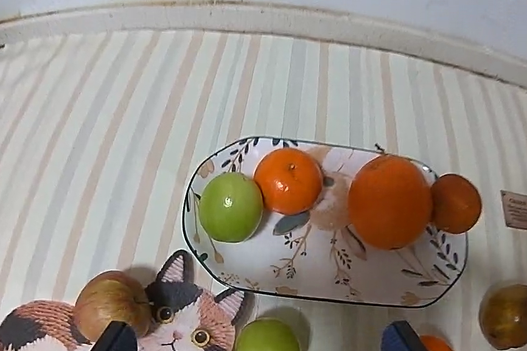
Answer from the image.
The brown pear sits 28.0 centimeters from the camera.
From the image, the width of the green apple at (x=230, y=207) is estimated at 5.7 centimeters.
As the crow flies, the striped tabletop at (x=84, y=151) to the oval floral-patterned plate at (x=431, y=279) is 40.5 centimeters.
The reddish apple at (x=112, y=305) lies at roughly 27.5 centimeters from the camera.
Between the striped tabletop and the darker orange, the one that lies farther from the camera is the striped tabletop.
